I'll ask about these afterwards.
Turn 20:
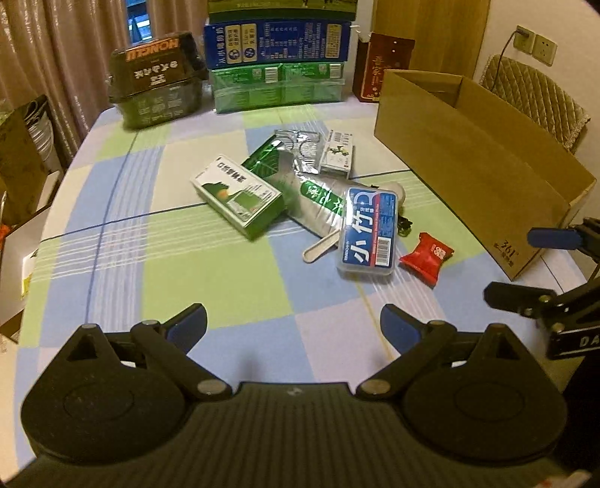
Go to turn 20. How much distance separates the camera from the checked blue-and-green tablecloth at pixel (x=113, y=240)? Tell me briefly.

About 29.9 cm from the camera.

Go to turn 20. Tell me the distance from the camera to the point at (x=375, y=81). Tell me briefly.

Approximately 51.4 cm.

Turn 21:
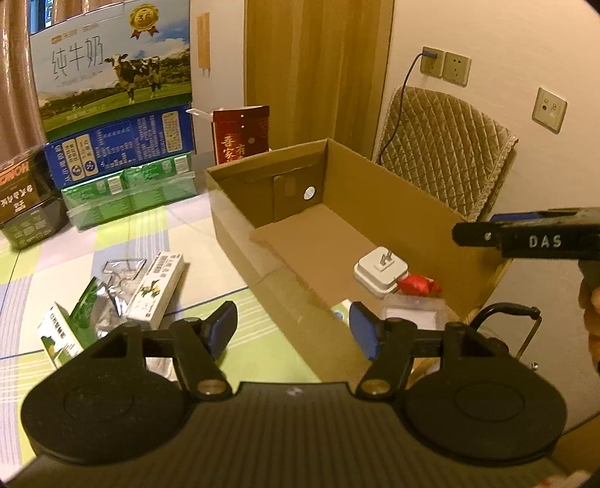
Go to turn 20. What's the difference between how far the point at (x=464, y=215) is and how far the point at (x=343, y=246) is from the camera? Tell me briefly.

The point at (x=464, y=215) is farther by 6.4 cm.

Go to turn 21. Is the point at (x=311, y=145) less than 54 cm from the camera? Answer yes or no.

yes

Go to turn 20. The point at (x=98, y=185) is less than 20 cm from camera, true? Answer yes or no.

no

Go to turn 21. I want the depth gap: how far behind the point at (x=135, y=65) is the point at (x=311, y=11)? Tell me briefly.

The point at (x=311, y=11) is 23.9 cm farther back.

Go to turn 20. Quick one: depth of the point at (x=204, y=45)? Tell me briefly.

About 39.2 cm from the camera.

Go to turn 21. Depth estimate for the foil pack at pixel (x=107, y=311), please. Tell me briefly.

27.2 cm, roughly.

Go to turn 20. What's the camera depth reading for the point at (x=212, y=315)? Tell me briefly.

24.8 cm, roughly.

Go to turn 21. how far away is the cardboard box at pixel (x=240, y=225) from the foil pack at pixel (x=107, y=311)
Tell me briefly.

Straight line: 19.7 cm.

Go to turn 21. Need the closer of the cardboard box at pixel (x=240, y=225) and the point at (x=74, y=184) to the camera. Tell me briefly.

The cardboard box at pixel (x=240, y=225).

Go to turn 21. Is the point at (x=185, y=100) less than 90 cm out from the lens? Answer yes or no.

yes

